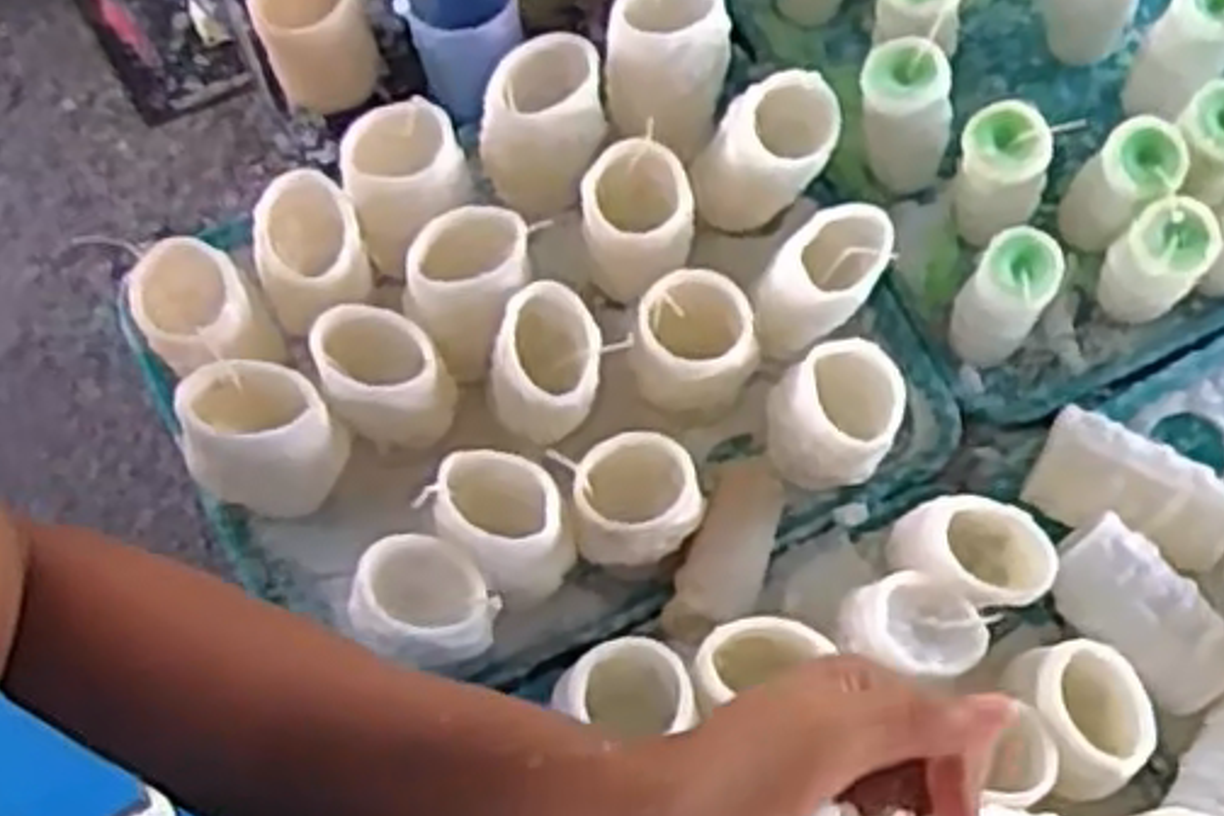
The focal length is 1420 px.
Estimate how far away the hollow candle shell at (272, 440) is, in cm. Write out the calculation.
Edges: (178, 440), (350, 440)
Physical span ≈ 9.7 cm
Span in pixels = 350 - 178 = 172 px
Depth = focal length · physical span / span in pixels = 1420 · 9.7 / 172 = 80.1 cm
